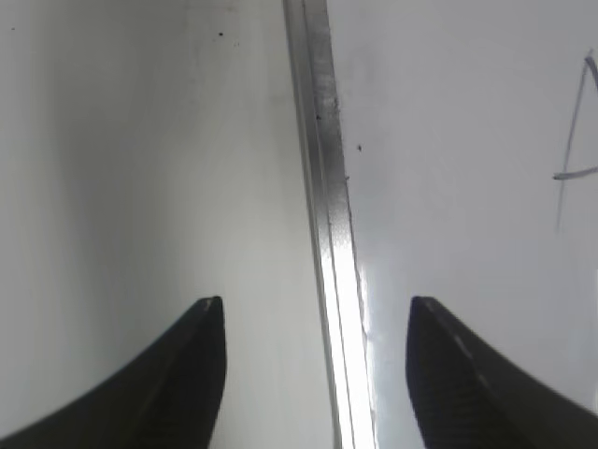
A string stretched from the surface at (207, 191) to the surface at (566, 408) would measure 17.3 cm.
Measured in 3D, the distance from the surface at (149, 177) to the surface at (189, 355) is 14.2 cm.
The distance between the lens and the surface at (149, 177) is 21.5 cm.
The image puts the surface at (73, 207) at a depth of 21.5 cm.
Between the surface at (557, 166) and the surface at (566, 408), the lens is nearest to the surface at (566, 408).
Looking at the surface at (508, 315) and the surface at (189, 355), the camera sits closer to the surface at (189, 355).
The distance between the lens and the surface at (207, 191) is 21.7 cm.
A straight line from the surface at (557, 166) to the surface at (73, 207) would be 22.8 cm long.
